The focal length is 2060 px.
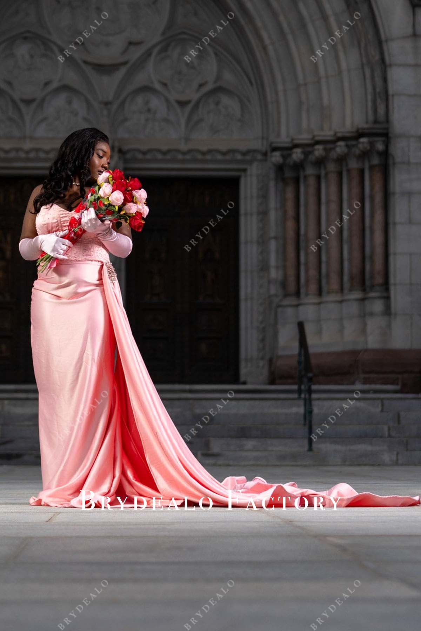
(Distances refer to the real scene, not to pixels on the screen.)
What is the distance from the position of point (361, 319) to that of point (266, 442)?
777 centimetres

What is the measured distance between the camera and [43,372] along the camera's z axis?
10.5 metres

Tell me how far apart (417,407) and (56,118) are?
9628 mm

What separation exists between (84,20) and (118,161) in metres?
2.27

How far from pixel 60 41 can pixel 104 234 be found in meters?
19.2

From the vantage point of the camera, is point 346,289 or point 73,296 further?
point 346,289

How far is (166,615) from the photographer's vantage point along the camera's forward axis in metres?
4.33

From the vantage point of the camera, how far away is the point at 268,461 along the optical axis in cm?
1778

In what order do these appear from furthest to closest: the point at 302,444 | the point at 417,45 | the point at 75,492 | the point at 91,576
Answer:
the point at 417,45 > the point at 302,444 > the point at 75,492 > the point at 91,576

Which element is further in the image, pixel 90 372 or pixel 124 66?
pixel 124 66

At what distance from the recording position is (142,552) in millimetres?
6257

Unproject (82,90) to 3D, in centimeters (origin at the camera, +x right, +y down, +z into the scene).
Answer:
(-182, -320, 2926)

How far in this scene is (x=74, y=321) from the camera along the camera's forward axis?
10.5 metres

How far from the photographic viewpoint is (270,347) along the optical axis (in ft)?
93.0

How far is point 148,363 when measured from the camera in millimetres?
28952

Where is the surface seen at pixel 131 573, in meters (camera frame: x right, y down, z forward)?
(-0.21, 0.68, 5.44)

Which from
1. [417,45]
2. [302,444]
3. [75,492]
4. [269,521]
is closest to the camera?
[269,521]

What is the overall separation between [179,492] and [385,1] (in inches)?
673

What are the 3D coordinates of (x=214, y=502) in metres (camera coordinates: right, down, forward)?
(0.02, 0.90, 9.82)

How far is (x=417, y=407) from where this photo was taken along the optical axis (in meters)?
21.4

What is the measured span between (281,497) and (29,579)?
4.77m

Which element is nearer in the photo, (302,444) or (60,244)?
(60,244)

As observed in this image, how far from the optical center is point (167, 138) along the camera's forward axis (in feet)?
95.8
